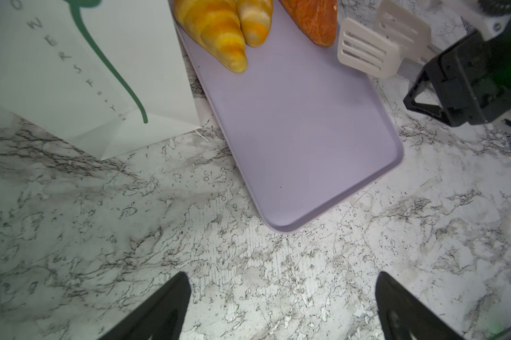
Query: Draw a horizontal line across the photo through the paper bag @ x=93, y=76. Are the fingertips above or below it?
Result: Below
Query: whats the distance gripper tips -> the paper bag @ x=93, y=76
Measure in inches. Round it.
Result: 7 inches
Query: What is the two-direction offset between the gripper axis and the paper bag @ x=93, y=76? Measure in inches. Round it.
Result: Left 5 inches, up 3 inches
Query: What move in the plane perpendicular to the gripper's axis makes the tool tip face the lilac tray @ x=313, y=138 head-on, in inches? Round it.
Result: Right 2 inches, up 0 inches
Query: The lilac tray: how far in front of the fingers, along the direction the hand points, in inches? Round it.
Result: 9 inches
